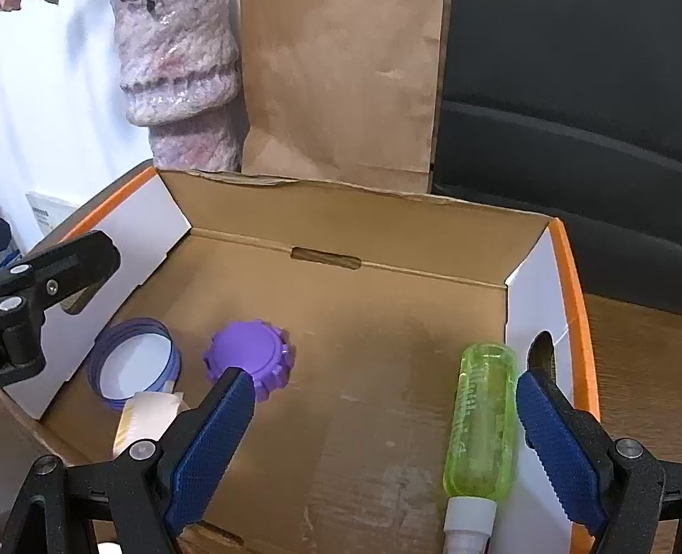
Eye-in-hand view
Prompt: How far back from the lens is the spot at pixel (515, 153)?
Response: 227 millimetres

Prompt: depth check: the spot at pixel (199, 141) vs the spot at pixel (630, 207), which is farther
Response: The spot at pixel (199, 141)

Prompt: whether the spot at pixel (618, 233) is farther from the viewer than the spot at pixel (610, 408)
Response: Yes

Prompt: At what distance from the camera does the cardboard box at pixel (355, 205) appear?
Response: 262 millimetres

